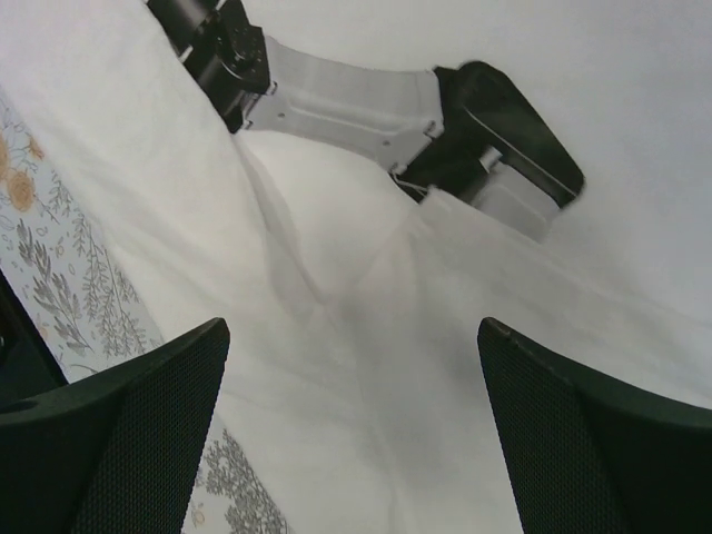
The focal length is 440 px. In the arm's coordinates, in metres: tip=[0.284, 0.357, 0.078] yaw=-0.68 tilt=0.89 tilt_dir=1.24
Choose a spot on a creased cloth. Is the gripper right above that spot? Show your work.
Creased cloth: at (367, 278)
Going straight down, the gripper lands at: (403, 306)
Error right in the picture: about -0.018 m
Error up in the picture: about 0.013 m
Picture right, in the arm's axes = (cos(yaw), sin(yaw)) = (cos(-0.68), sin(-0.68)) = (0.778, -0.629)
Picture up, in the arm's axes = (-sin(yaw), cos(yaw)) = (0.629, 0.778)
Move = error right * picture right + error up * picture up = -0.018 * (0.778, -0.629) + 0.013 * (0.629, 0.778) = (-0.006, 0.021) m
Goal = tip + move = (0.284, 0.357) + (-0.006, 0.021) = (0.278, 0.378) m
Distance to move = sqrt((-0.006)^2 + 0.021^2) = 0.022 m
Lined up (within 0.02 m)? 0.022 >= 0.02, so no
